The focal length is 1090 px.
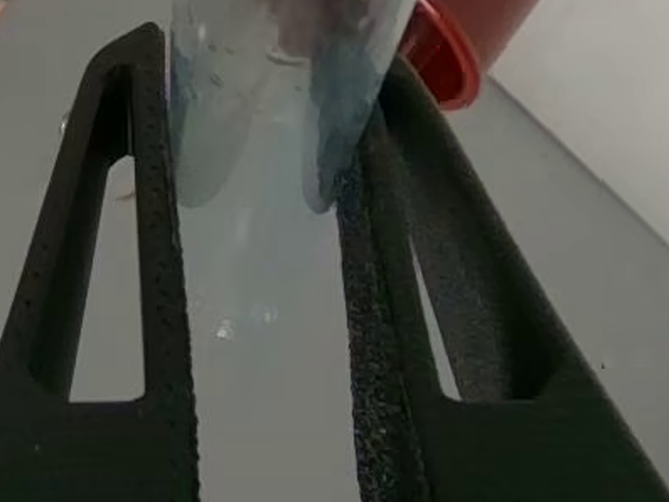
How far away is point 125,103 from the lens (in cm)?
11.8

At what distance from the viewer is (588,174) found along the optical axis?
0.521 m

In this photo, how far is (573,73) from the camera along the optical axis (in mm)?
436

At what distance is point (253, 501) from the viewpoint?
47.9 cm

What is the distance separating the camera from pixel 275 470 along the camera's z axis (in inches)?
18.91

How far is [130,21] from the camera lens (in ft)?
1.377

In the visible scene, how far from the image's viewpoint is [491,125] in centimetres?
49.6

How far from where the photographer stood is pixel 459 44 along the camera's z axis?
229 mm
